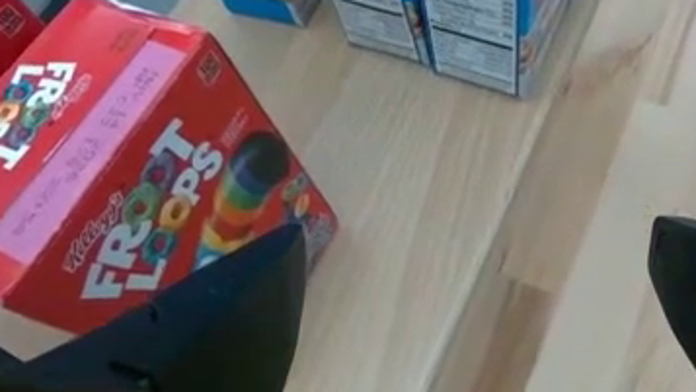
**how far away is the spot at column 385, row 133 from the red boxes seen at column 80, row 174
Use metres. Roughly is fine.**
Estimated: 0.15 metres.

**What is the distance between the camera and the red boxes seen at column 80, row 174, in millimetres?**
Estimated at 141 millimetres.

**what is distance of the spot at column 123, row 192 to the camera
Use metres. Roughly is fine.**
The camera is 0.15 metres from the spot at column 123, row 192.

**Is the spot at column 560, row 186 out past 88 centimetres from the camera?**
nope

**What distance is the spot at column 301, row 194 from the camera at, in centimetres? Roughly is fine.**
About 22 centimetres from the camera.

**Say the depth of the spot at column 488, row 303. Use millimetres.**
That's 379 millimetres.

